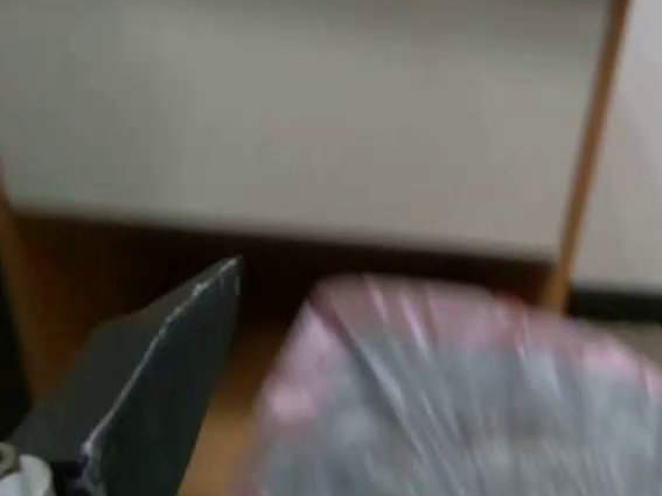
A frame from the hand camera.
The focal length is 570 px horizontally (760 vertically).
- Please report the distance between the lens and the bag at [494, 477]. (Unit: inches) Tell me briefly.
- The camera is 9 inches from the bag at [494, 477].
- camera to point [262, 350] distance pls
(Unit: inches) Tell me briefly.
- Around 24 inches.
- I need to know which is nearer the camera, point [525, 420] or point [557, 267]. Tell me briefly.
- That would be point [525, 420].
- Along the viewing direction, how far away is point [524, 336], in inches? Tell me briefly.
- I'd estimate 11 inches.
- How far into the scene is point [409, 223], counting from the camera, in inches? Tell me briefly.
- Estimated at 14 inches.
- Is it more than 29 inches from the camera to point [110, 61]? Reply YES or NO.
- NO.
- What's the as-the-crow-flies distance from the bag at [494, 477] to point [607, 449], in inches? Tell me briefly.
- Around 2 inches, point to point.
